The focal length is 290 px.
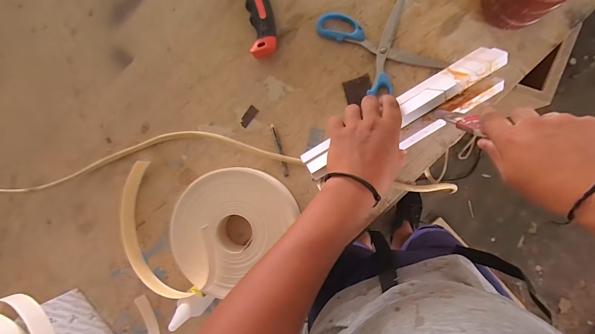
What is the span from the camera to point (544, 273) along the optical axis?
3.803ft

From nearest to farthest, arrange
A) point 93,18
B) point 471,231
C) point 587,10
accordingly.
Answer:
1. point 587,10
2. point 93,18
3. point 471,231

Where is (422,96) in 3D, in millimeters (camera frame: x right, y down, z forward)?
(153, -87, 360)

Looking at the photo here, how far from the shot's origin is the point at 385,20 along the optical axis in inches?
16.78

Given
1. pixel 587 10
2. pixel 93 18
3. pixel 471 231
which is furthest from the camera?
pixel 471 231

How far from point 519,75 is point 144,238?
23.82 inches

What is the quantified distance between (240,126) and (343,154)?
18.8 centimetres

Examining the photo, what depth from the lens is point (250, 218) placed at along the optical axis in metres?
0.399

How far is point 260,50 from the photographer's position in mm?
425

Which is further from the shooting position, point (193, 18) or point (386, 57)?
point (193, 18)

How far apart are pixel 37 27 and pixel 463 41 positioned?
2.247 ft

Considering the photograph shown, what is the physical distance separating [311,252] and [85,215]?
1.371 feet

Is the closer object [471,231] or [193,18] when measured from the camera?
[193,18]

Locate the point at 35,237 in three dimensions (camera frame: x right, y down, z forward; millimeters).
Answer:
(-435, 116, 485)

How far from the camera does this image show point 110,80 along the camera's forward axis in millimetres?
476

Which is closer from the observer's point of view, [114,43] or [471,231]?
[114,43]

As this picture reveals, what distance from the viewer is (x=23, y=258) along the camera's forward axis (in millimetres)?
488

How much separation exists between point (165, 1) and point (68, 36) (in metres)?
0.178

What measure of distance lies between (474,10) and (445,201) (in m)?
0.950

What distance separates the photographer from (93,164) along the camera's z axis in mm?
475

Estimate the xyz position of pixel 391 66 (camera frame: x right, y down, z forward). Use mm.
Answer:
(137, -145, 423)

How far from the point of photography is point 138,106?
46.7 cm

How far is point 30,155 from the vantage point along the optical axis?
0.510 metres
